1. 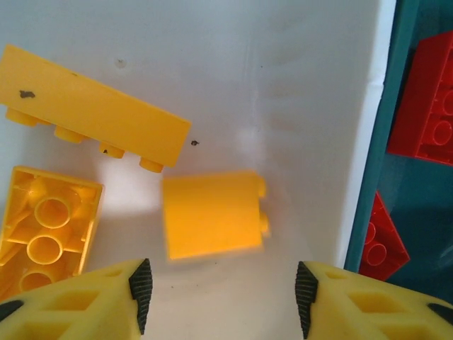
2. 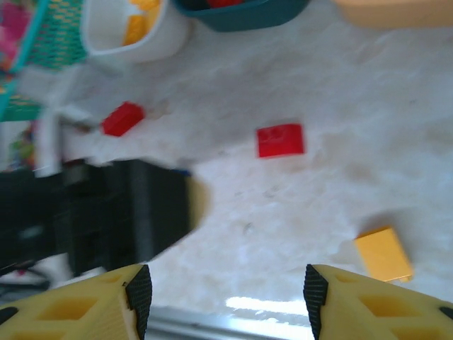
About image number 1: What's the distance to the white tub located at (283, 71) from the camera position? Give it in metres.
Approximately 0.127 metres.

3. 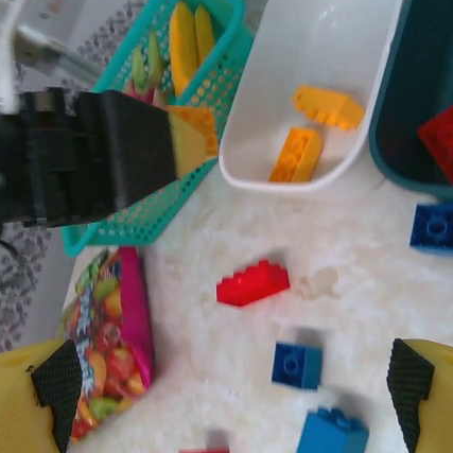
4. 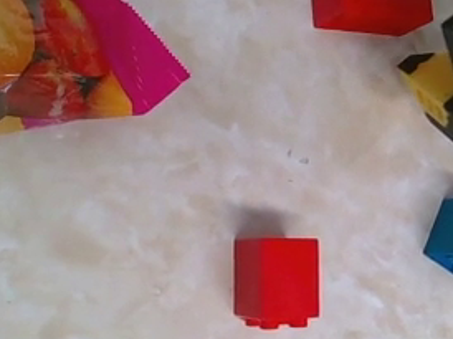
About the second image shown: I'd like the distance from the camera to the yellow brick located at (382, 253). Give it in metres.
The depth is 0.226 metres.

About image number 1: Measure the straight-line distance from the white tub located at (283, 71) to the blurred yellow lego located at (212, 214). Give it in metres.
Around 0.072 metres.

